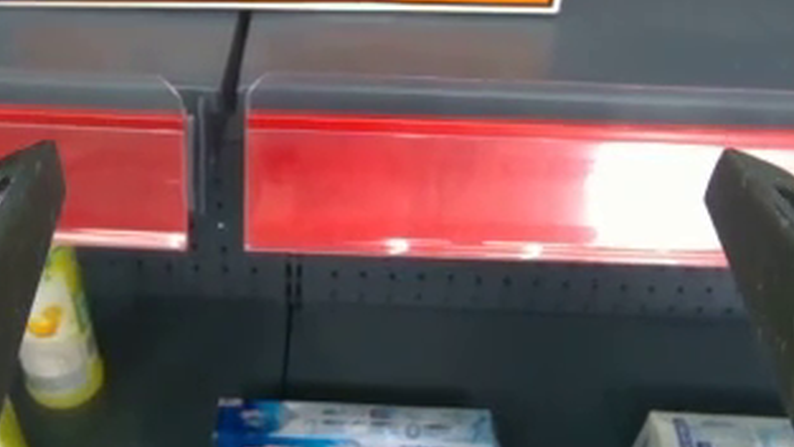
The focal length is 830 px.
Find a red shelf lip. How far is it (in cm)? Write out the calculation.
Location: (412, 186)
Edge pixels: (686, 262), (691, 125)
Apparent size = sqrt((691 - 686)^2 + (262 - 125)^2) = 137 px
True size: about 4.1 cm
Depth = focal length * true size / apparent size = 830 * 4.1 / 137 = 24.8 cm
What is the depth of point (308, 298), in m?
0.740
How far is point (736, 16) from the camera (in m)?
0.279
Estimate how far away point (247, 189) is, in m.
0.246
